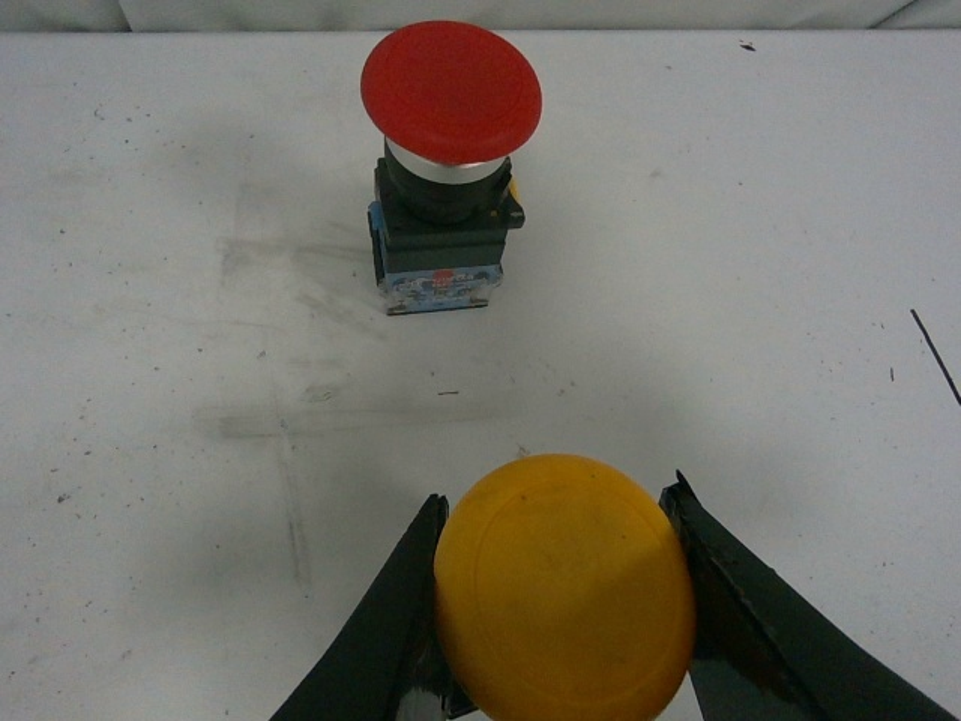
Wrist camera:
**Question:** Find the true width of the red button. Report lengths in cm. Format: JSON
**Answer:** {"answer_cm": 3.8}

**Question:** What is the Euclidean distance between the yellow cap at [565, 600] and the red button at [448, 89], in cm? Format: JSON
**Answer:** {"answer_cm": 10.4}

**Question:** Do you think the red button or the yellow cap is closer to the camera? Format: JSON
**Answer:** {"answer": "yellow cap"}

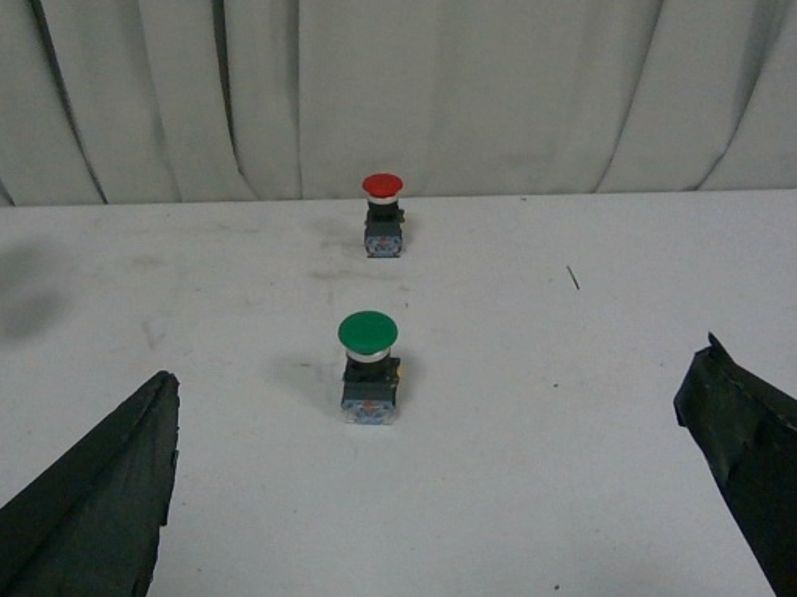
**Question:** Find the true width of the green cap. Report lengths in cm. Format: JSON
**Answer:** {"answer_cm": 3.4}

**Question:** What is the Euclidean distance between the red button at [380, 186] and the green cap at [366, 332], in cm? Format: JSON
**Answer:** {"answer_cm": 21.0}

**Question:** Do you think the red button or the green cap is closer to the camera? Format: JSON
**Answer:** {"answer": "green cap"}

